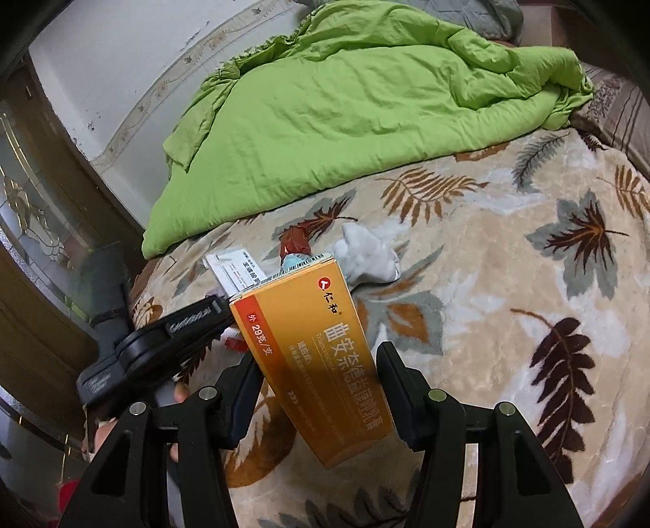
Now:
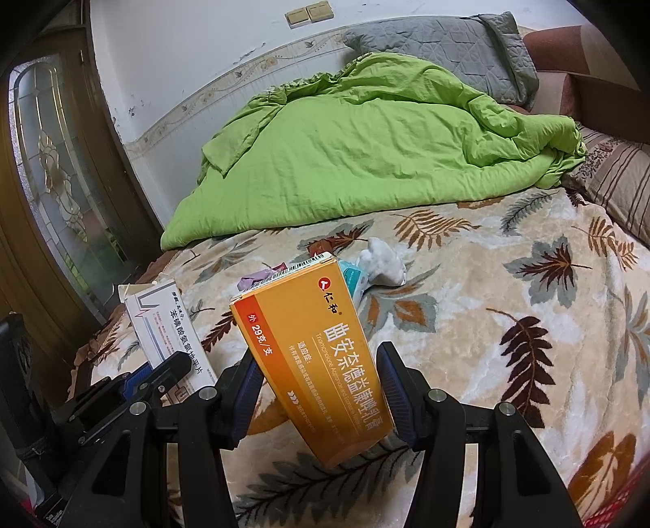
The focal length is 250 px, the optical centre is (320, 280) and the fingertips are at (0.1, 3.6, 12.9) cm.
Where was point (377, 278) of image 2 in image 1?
[359, 278]
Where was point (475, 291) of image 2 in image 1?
[494, 284]
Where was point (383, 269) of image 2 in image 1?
[364, 267]
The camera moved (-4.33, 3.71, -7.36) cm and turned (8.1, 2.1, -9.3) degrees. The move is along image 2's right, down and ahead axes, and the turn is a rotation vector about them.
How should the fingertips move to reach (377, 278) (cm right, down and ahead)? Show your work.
Same point in image 1: (359, 278)
Lens distortion: small
With the camera's turn undone = (359, 278) rotated by (-8.1, -2.1, 9.3) degrees = (347, 319)
Shift in y = 319 - 278 = 41 px
Pixels from centre = 319 - 280 = 39 px
Depth = (focal length * move down - pixels from centre * move ahead) / shift = (250 * 3.71 - 39 * (-7.36)) / 41 = (927.5 - (-287.04)) / 41 = 1214.54 / 41 = 29.6 cm
Right of the camera = (x - centre x) * depth / focal length = (377 - 320) * 29.6 / 250 = 6.7 cm
Down from the camera = (y - centre y) * depth / focal length = (278 - 280) * 29.6 / 250 = -0.2 cm
From the fingertips = (right, down, depth) - fingertips = (6.7, -0.2, 29.6) - (0.1, 3.6, 12.9) = (6.6, -3.8, 16.7) cm
Is that point where the fingertips would close? no
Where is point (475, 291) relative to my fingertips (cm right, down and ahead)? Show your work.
Same point in image 1: (494, 284)
Lens distortion: large, but it has little effect on this depth
With the camera's turn undone = (494, 284) rotated by (-8.1, -2.1, 9.3) degrees = (478, 346)
Shift in y = 346 - 291 = 55 px
Pixels from centre = 346 - 280 = 66 px
Depth = (focal length * move down - pixels from centre * move ahead) / shift = (250 * 3.71 - 66 * (-7.36)) / 55 = (927.5 - (-485.76)) / 55 = 1413.26 / 55 = 25.7 cm
Right of the camera ≈ 18.5 cm
Down from the camera ≈ 1.3 cm
From the fingertips = (right, down, depth) - fingertips = (18.5, 1.3, 25.7) - (0.1, 3.6, 12.9) = (18.4, -2.3, 12.8) cm
Is that point where the fingertips would close? no
